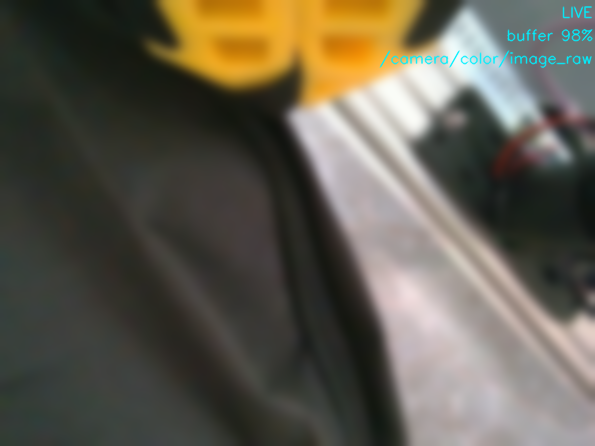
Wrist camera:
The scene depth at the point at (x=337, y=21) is six centimetres.
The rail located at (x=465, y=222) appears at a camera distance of twenty-seven centimetres.
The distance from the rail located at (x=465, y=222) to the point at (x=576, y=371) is seventeen centimetres.
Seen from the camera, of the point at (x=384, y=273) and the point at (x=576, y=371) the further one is the point at (x=576, y=371).
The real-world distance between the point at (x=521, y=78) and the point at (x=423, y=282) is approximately nineteen centimetres.
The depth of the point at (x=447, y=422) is twenty-six centimetres.
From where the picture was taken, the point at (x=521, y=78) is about twenty-nine centimetres away.
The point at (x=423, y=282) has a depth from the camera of twenty-five centimetres.
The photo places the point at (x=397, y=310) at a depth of twenty-five centimetres.
